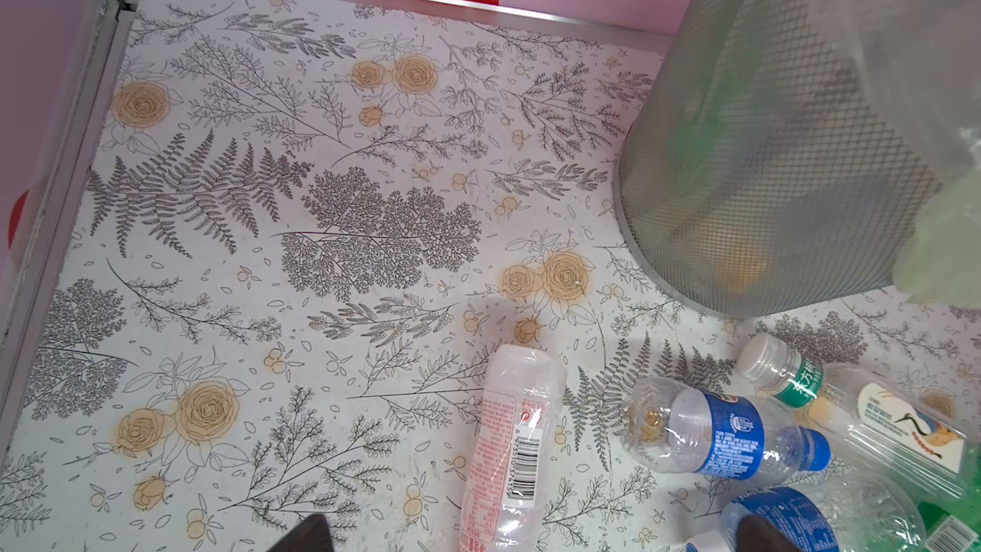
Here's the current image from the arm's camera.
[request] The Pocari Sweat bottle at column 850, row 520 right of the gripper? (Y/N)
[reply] Y
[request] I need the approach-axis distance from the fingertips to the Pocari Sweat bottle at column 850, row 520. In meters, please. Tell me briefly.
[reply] Roughly 0.129 metres ahead of the tips.
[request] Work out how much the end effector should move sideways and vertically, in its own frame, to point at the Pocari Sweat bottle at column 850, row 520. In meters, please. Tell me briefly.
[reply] Shift 0.218 metres to the right and 0.167 metres down.
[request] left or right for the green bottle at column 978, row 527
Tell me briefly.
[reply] I'm going with right.
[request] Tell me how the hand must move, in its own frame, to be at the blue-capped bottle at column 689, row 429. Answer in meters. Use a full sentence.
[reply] Move 0.104 metres to the right, 0.111 metres down and 0.151 metres forward.
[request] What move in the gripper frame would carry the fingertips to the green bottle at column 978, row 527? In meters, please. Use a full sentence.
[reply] You'd move 0.321 metres to the right, 0.183 metres down and 0.134 metres forward.
